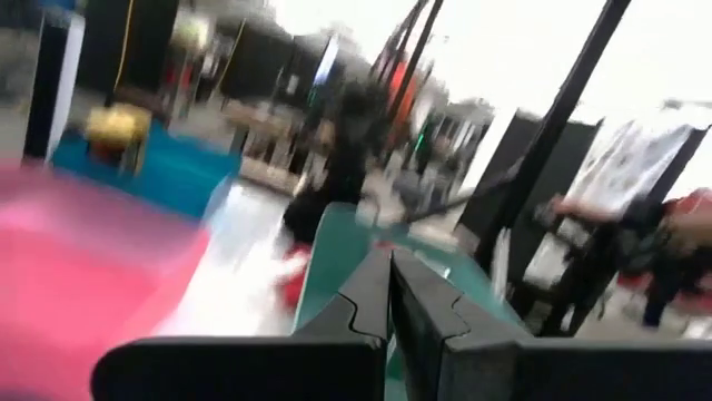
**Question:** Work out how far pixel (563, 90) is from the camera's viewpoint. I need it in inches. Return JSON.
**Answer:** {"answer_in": 27.7}

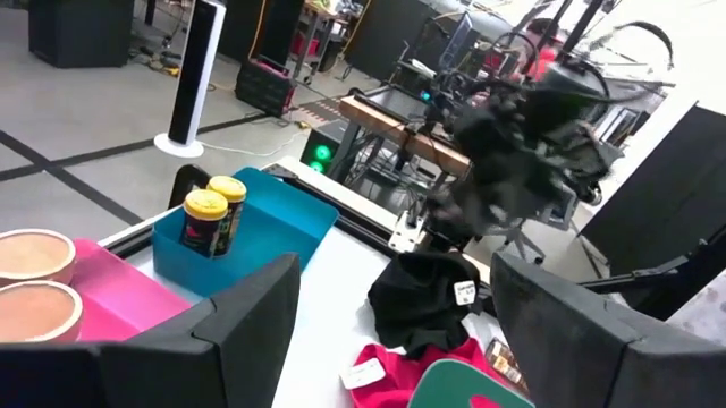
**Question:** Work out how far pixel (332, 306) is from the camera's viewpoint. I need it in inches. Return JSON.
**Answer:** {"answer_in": 21.6}

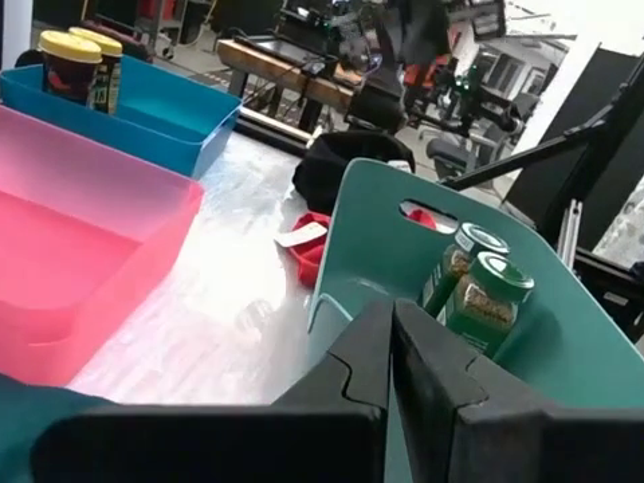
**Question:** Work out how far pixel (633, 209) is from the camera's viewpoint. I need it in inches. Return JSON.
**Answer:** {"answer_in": 104.5}

